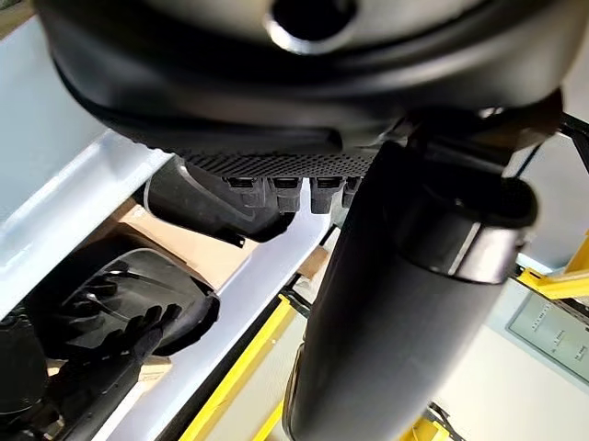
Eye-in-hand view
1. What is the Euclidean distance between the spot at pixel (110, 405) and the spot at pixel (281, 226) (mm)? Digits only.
314
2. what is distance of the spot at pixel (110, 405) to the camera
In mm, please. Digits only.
256
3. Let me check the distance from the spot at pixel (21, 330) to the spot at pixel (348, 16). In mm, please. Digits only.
259
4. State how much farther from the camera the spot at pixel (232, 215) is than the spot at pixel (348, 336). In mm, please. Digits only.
319
